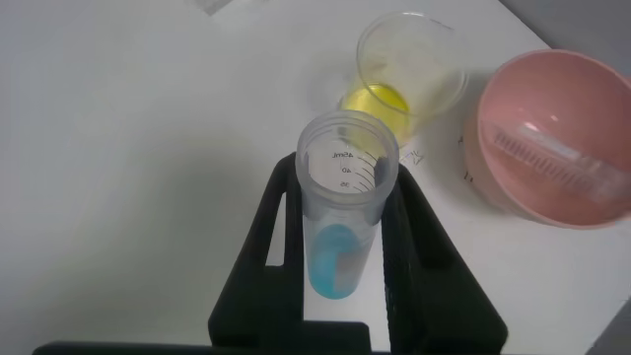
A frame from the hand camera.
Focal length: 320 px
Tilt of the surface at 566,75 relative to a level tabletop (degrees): 68 degrees
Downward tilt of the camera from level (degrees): 77 degrees
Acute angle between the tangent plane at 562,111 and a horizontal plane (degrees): 60 degrees
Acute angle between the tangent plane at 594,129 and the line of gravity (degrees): 26 degrees
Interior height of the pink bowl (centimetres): 6.9 centimetres
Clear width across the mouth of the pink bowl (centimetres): 14.0 centimetres
